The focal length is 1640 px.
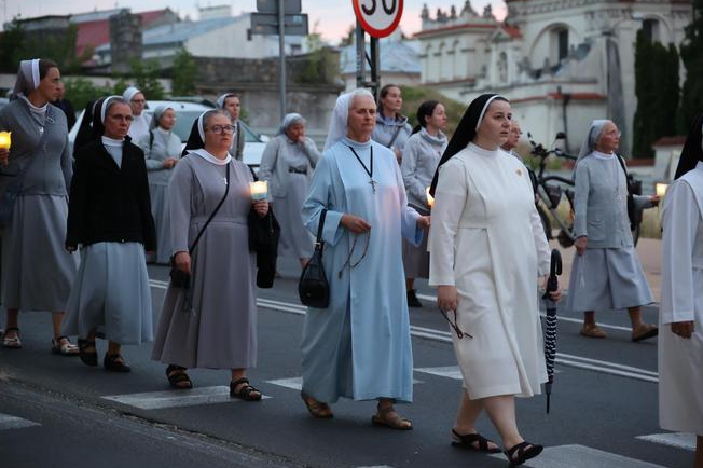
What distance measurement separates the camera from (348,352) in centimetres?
957

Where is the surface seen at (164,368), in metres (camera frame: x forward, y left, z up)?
(11.54, 1.32, -0.95)

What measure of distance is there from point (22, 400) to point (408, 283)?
662 centimetres

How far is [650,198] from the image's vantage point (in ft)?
46.7

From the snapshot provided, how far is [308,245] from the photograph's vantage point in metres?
18.6

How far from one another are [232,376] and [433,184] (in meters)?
2.24

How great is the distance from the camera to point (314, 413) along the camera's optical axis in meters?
9.69

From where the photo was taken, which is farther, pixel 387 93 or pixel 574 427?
pixel 387 93

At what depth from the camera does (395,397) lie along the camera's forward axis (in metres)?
9.42

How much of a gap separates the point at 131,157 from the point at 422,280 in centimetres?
794

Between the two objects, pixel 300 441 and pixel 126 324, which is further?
pixel 126 324

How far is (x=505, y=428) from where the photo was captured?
328 inches

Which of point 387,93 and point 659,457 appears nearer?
point 659,457

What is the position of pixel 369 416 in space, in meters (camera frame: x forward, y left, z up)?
(9.90, -0.11, -1.11)

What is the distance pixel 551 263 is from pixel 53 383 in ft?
12.1

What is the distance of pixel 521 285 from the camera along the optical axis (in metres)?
8.59

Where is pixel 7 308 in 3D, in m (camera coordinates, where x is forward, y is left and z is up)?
(12.51, 2.64, -0.57)

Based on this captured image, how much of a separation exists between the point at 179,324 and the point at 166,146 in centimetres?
852

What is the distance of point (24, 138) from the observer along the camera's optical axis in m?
12.2

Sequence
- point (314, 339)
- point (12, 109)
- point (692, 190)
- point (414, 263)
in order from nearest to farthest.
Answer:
point (692, 190) → point (314, 339) → point (12, 109) → point (414, 263)

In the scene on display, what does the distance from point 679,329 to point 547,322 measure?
932 millimetres

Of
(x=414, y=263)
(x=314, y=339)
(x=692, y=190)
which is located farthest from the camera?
(x=414, y=263)

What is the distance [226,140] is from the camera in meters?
10.6
